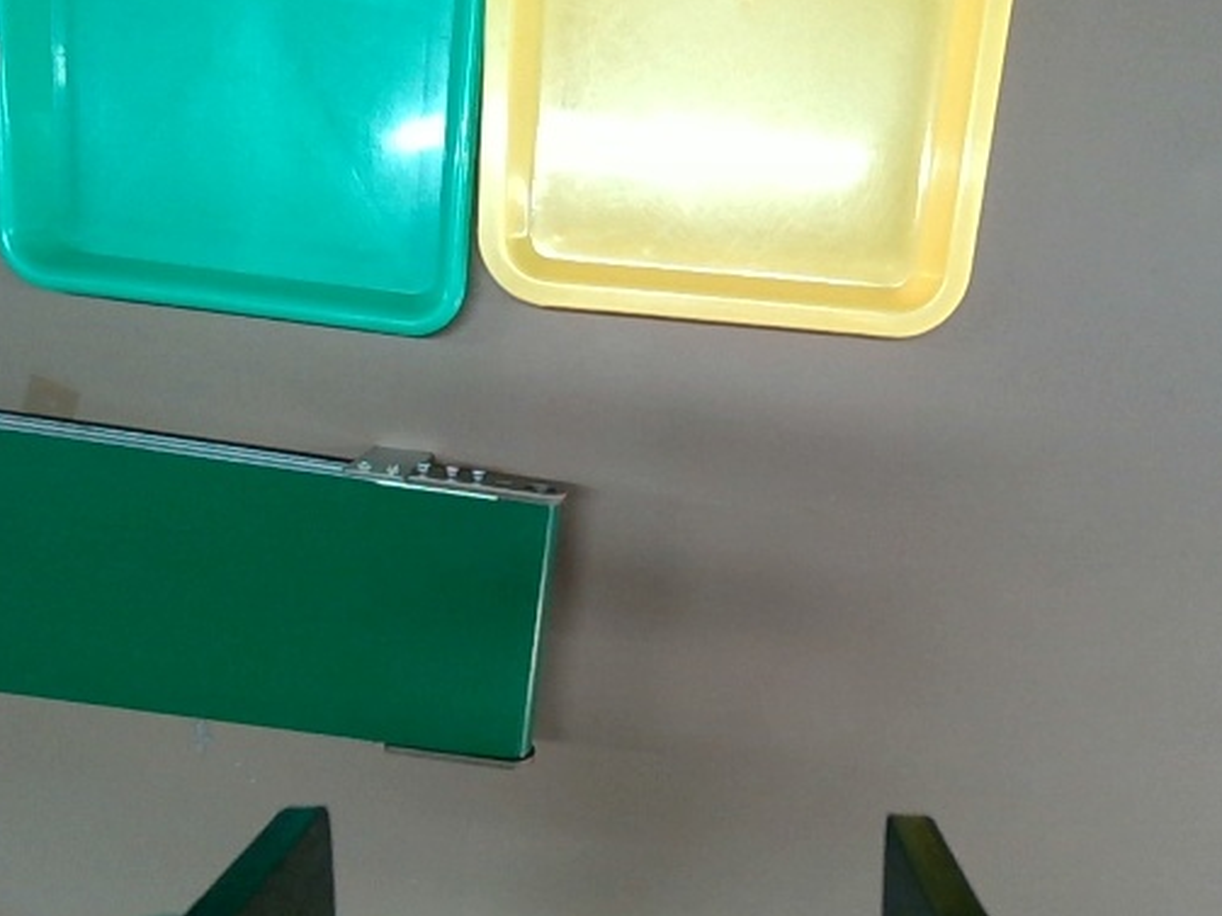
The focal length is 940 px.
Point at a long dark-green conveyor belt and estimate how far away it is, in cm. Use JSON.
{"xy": [215, 589], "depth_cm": 50.0}
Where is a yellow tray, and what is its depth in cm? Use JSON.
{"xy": [747, 105], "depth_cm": 50.9}
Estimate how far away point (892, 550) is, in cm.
57.2
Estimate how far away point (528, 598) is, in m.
0.51
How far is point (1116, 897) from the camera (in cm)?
63.2
